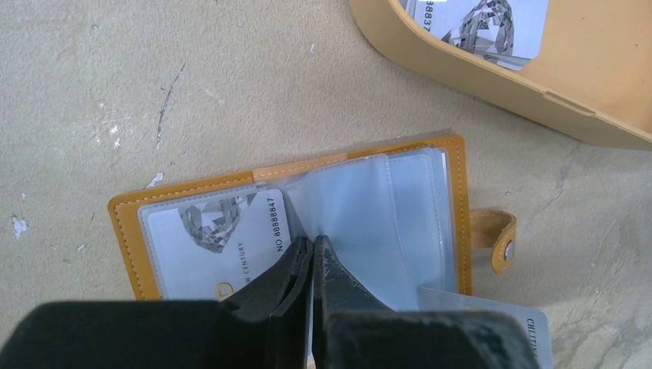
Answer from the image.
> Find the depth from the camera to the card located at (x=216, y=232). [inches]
4.9 inches
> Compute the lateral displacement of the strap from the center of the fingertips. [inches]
3.6 inches to the right
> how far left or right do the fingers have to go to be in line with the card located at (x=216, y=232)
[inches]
1.4 inches to the left
